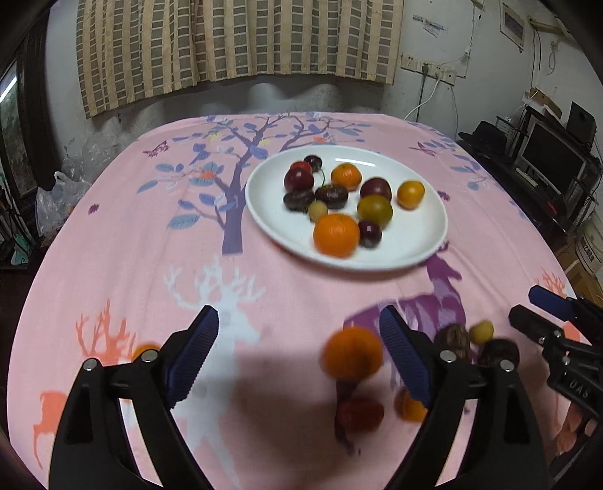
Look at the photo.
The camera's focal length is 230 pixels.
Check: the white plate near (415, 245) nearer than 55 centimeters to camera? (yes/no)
Yes.
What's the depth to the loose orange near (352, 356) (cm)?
14
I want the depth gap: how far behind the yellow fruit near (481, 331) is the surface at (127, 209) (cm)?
12
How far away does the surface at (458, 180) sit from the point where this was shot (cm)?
37
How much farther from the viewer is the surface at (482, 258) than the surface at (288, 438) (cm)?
11
